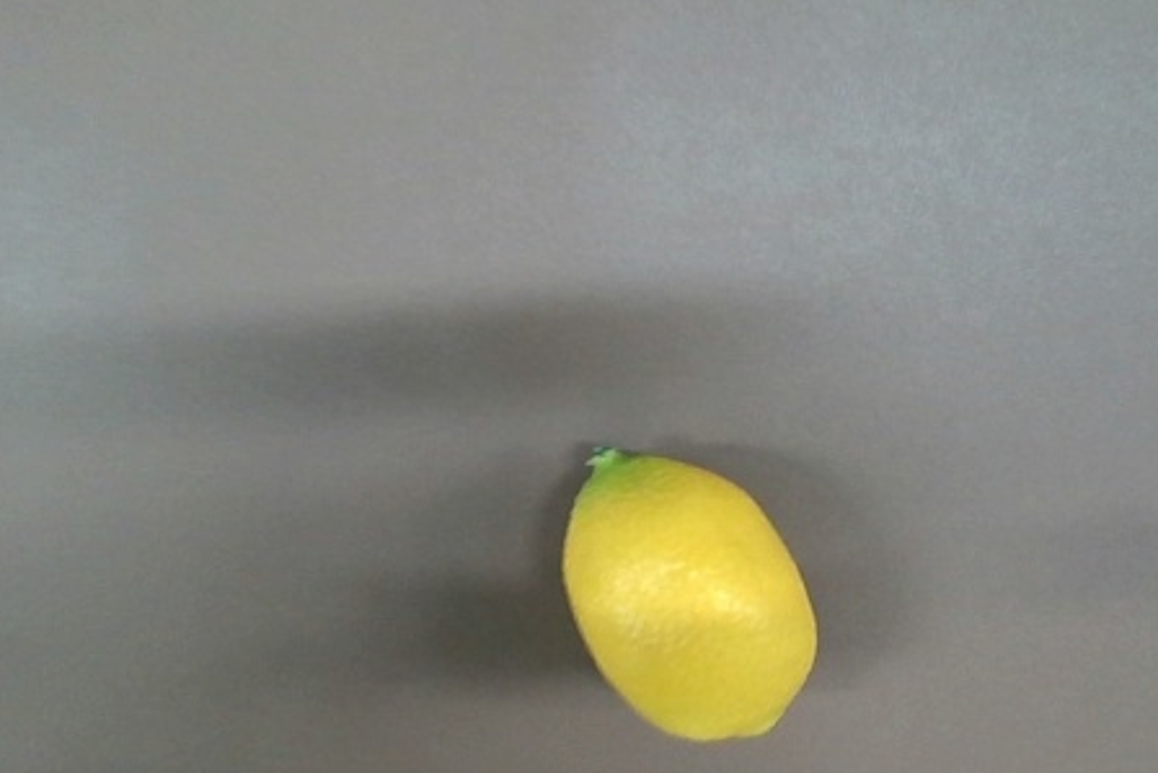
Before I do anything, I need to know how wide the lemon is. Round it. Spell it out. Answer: three inches
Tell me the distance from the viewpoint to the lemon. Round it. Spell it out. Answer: eleven inches
